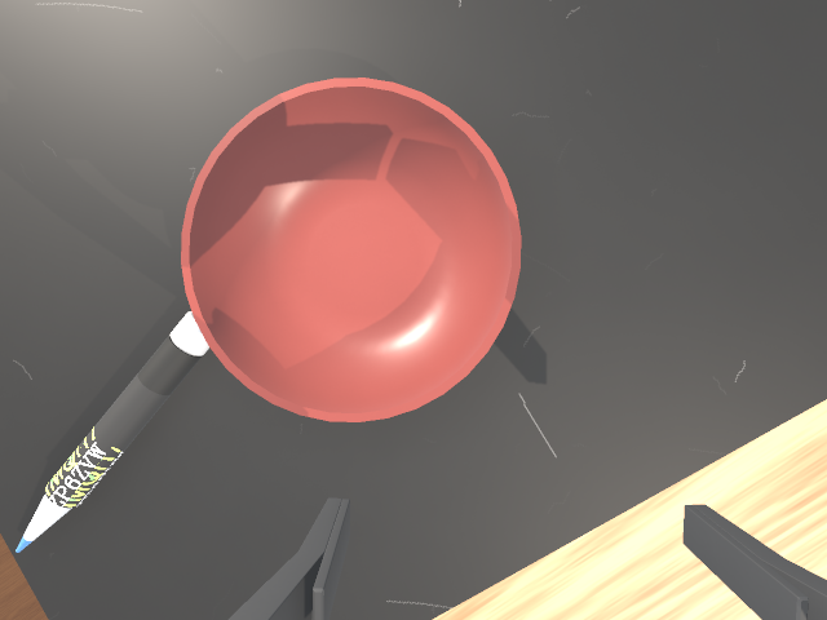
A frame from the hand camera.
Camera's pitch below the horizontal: 86 deg
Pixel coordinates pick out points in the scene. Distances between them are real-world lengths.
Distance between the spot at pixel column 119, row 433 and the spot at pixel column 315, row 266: 102 mm
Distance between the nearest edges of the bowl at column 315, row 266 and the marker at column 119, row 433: 15 mm
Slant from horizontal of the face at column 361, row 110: 65 deg
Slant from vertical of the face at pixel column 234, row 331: 24 deg
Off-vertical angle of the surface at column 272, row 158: 36 deg
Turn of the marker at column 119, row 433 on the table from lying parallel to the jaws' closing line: 51 deg
